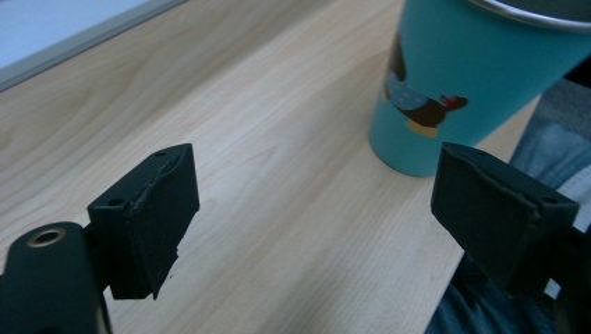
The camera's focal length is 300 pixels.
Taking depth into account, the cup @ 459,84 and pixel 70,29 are 26.6 centimeters apart.
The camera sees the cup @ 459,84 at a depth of 12.7 centimeters.
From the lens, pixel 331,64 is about 24.5 centimeters away.
